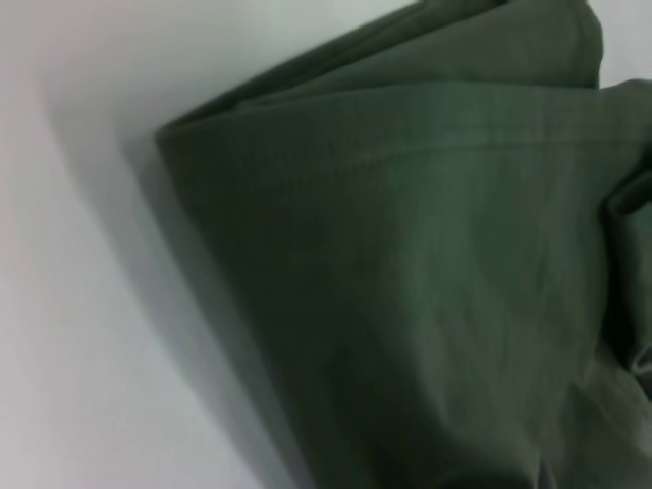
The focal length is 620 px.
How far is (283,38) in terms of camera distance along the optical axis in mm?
195

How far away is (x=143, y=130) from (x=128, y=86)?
11 mm

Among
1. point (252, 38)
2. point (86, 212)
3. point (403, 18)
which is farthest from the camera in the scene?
point (403, 18)

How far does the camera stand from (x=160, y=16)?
163 mm

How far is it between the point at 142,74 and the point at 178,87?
1.1 centimetres

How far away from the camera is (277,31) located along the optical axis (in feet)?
0.633

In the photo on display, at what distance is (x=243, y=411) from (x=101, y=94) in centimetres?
8.9

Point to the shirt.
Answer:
(408, 286)

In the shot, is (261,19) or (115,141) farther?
(261,19)

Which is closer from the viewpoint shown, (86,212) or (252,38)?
(86,212)

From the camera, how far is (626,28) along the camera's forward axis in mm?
413

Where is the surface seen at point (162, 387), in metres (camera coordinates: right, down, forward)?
(-0.038, 0.034, 0.153)

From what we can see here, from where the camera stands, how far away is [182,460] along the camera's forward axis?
15.4 cm

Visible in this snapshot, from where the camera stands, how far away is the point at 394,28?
22.9 cm

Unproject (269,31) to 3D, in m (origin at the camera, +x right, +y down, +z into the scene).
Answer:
(-0.015, -0.067, 0.190)

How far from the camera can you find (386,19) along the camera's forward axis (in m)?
0.231

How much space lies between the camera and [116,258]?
149 millimetres
